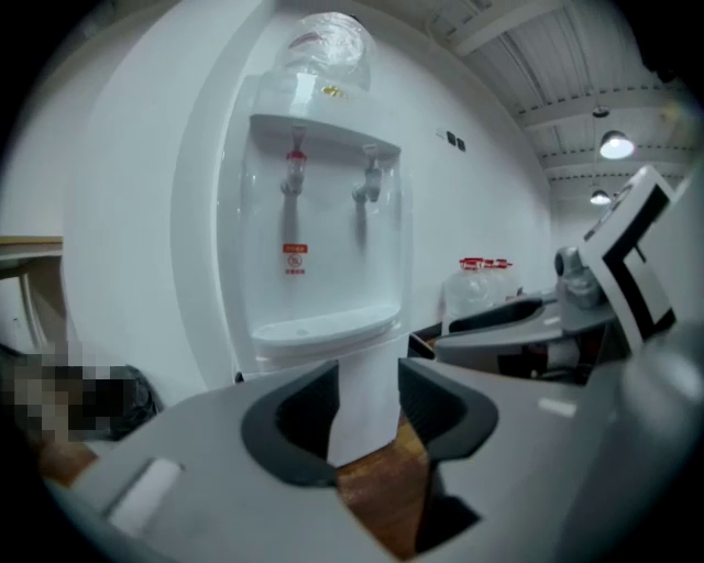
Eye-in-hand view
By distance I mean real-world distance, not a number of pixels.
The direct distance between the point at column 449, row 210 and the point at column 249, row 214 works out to 1.028 metres.
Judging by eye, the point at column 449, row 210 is 0.870 metres from the camera.
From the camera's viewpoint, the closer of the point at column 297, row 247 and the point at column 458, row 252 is the point at column 297, row 247.
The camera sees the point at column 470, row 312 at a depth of 0.722 metres.
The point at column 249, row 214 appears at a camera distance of 0.174 metres.
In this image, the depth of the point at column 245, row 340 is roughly 0.176 metres.
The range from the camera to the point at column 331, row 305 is 0.252 metres.
